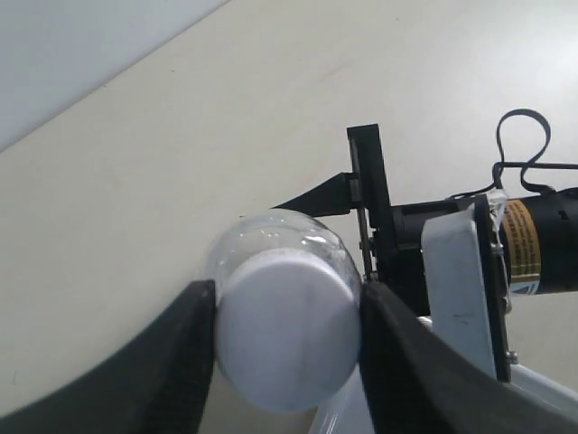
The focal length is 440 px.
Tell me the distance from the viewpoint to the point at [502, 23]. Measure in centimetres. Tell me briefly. 51.6 cm from the camera.
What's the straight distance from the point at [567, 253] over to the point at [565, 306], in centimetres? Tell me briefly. Just about 16.6 cm.
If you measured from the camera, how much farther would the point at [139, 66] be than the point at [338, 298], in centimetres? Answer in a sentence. It's 32.7 cm farther away.
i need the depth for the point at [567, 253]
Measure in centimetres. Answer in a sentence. The camera is 23.3 cm from the point at [567, 253].
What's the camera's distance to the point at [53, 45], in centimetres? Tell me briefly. 35.8 cm or so.
